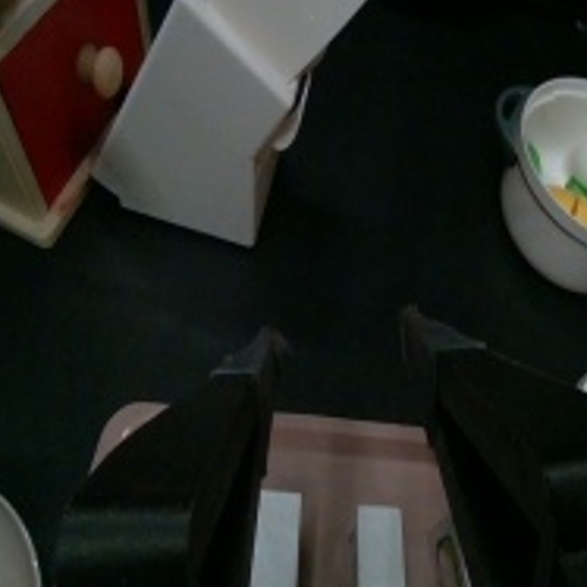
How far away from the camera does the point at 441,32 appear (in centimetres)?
43.1

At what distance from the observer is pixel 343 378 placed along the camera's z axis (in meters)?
0.301

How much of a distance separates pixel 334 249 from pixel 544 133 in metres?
0.169

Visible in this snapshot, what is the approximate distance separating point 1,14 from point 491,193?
1.046ft

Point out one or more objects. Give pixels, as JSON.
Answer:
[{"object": "pale holder", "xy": [202, 111]}]

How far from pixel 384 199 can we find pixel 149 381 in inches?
7.27

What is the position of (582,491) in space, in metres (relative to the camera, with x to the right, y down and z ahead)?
(0.043, 0.022, 0.070)

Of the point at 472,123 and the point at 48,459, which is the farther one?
the point at 472,123

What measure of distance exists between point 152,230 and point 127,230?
0.016 metres

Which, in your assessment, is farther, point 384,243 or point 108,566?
point 384,243

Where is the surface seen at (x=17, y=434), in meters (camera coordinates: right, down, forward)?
(-0.147, 0.057, 0.277)

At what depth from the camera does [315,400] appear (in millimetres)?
295

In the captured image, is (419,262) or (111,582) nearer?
(111,582)

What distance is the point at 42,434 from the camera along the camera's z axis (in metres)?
0.278

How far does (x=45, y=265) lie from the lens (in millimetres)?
317

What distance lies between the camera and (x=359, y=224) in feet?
1.129

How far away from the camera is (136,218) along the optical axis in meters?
0.335

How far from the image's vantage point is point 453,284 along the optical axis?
0.331 m
